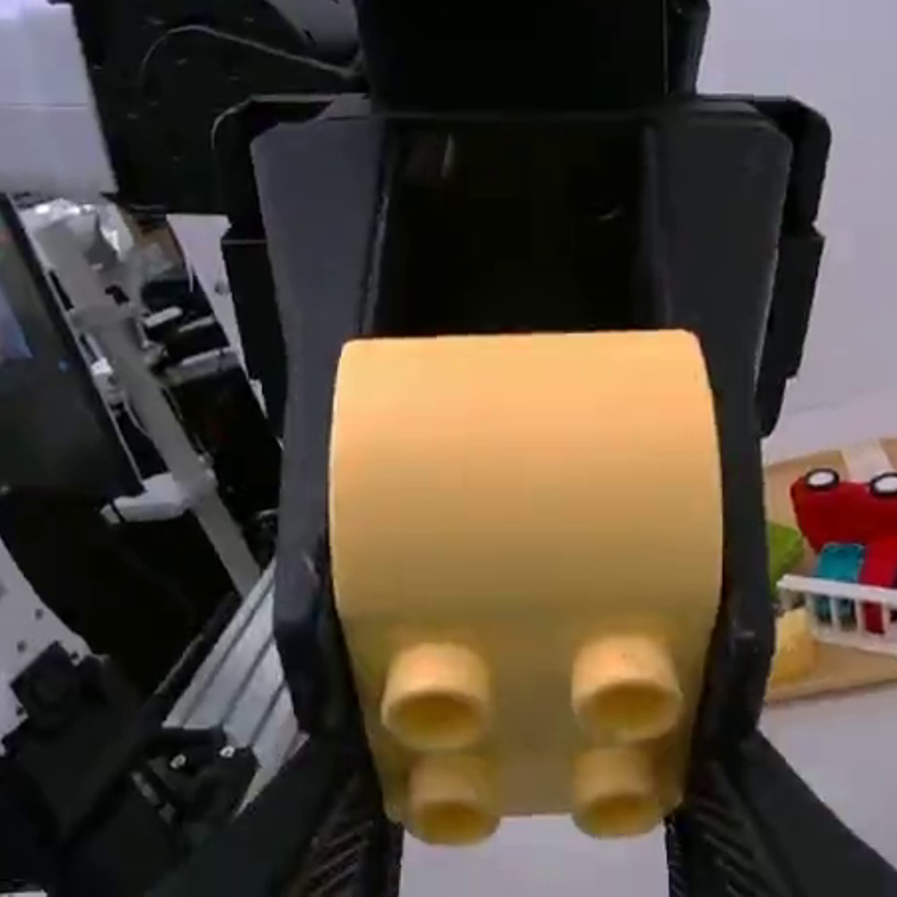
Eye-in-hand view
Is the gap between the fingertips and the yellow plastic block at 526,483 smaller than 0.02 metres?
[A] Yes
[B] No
[B] No
